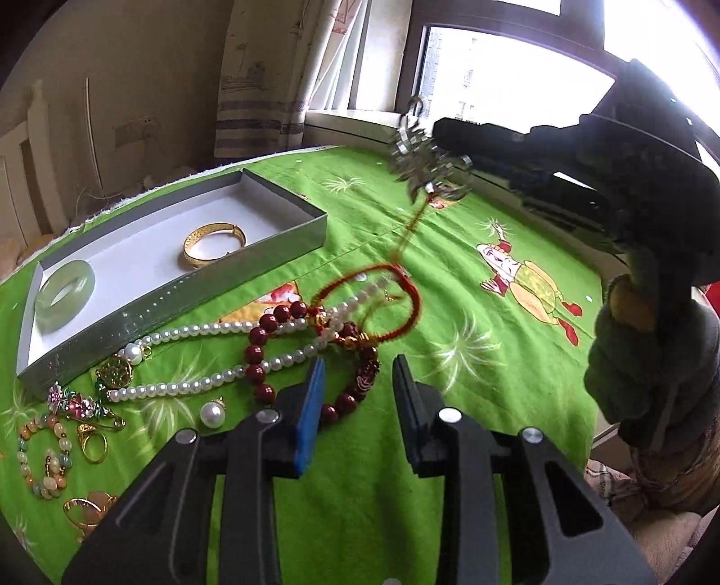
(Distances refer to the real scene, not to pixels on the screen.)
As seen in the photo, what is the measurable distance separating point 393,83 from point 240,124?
1.737 ft

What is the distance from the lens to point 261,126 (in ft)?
2.23

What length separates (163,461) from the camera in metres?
0.05

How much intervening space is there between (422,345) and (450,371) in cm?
2.6

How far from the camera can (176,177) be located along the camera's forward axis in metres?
0.73

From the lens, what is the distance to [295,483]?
10.6cm

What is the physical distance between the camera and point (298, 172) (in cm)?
38.1

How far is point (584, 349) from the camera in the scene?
0.625ft

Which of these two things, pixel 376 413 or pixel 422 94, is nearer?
pixel 376 413

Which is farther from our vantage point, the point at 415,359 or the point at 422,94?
the point at 422,94

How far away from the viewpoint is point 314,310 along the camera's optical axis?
0.585 ft

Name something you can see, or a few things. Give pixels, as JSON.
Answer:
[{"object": "red bead bracelet", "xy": [315, 356]}, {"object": "silver ornament", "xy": [421, 164]}, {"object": "gold ring", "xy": [83, 511]}]

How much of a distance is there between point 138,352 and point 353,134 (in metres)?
0.58

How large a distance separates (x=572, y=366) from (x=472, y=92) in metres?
0.89

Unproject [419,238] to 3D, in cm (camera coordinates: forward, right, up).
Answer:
(27.7, 6.2, 5.9)

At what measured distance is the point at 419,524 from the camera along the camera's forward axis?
0.10m

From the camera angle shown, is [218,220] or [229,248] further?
[218,220]

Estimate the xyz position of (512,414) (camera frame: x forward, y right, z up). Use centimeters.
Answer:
(14.3, 9.6, -7.4)
